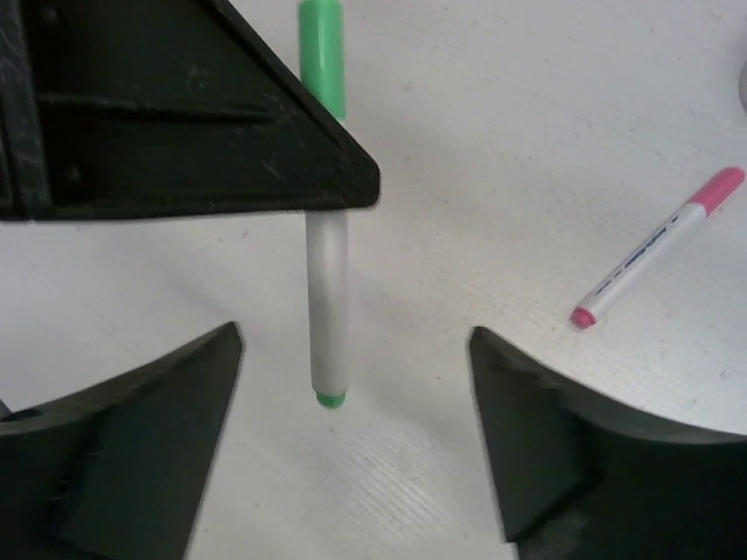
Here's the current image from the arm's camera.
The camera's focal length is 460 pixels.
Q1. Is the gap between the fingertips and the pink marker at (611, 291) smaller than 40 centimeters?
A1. yes

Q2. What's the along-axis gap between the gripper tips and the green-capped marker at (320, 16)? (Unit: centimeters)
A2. approximately 4.9 centimeters

